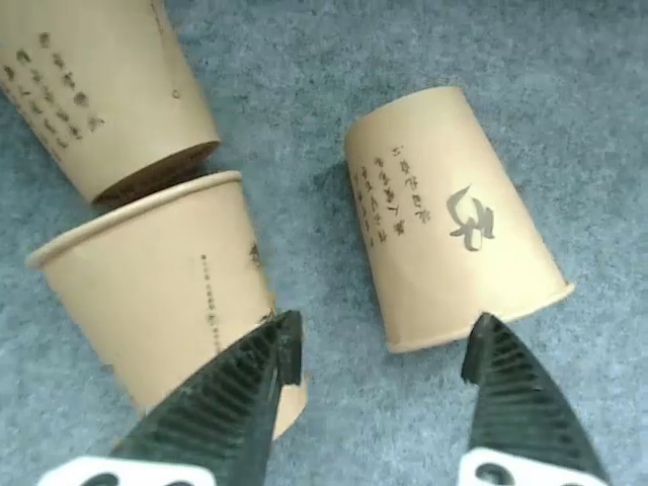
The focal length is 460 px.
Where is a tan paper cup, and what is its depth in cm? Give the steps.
Position in the image: (160, 280)
Edge pixels: (85, 335), (247, 213)
Span in the image = √((247 - 85)² + (335 - 213)²) = 203 px
Physical span ≈ 6.6 cm
Depth = focal length · physical span / span in the image = 460 · 6.6 / 203 = 15.0 cm
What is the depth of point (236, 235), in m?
0.155
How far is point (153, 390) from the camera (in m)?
0.144
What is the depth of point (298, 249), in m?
0.219
